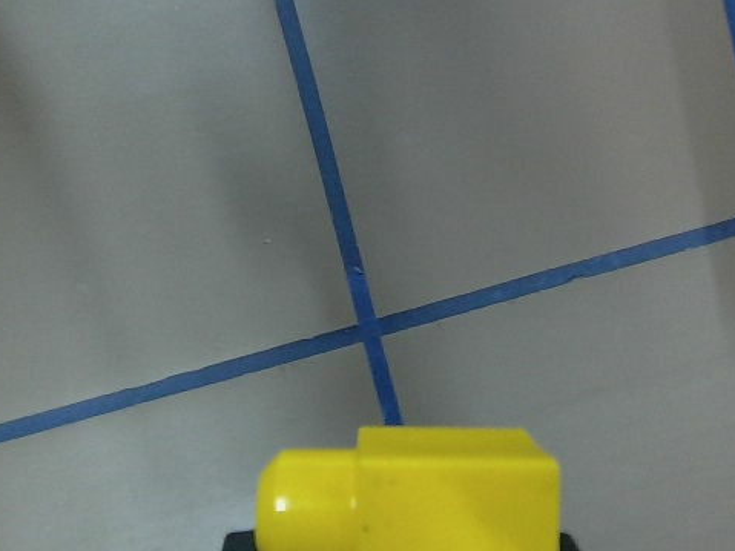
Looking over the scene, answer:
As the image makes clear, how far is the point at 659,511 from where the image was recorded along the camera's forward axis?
41.0cm

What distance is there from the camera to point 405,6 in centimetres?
38.9

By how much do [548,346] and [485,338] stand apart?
36 mm

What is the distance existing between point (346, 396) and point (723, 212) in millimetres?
237

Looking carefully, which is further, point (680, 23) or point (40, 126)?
point (680, 23)

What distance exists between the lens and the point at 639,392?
0.41m

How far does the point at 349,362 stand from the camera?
0.39 m

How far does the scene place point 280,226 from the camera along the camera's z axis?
15.17 inches

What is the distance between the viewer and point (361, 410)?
39.2cm

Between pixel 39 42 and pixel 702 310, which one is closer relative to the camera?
pixel 39 42

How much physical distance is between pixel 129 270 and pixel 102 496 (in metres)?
0.12

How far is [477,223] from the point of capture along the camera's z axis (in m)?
0.40

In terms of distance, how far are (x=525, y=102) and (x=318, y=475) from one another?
0.992 ft

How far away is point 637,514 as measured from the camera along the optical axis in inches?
16.08

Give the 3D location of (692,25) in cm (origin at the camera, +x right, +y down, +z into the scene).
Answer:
(18.0, -13.8, 40.5)

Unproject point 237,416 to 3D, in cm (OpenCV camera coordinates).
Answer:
(-7.1, 7.7, 38.5)

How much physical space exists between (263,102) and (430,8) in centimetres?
10.3

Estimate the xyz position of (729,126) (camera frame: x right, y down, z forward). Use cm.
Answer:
(20.3, -8.3, 40.8)

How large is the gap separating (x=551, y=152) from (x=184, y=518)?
28.5 centimetres

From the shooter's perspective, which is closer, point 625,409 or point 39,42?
point 39,42

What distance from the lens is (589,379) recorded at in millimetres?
404
